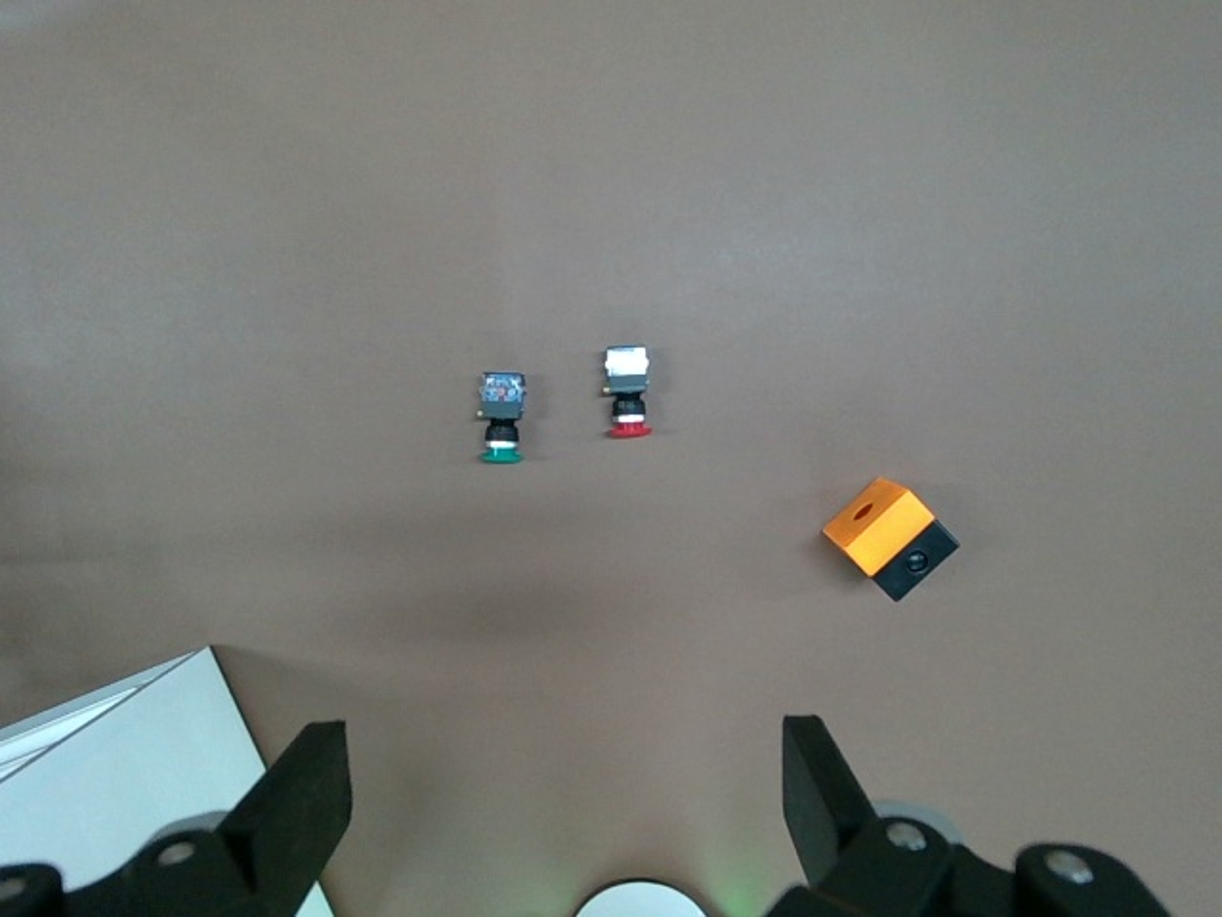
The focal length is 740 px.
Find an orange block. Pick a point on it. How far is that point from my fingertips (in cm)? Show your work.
Where the fingertips would meet: at (566, 730), depth ≈ 16.4 cm
Orange block: at (884, 516), depth ≈ 60.2 cm
Ahead = object depth − fingertip depth = 60.2 − 16.4 = 43.8 cm
Right of the fingertips ≈ 23.1 cm
Down from the fingertips ≈ -1.5 cm
Total distance = √(ahead² + right² + down²) = √(43.8² + 23.1² + (-1.5)²) = 49.5 cm
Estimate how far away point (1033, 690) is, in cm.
69.9
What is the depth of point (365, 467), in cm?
68.0
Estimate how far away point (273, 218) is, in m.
0.65
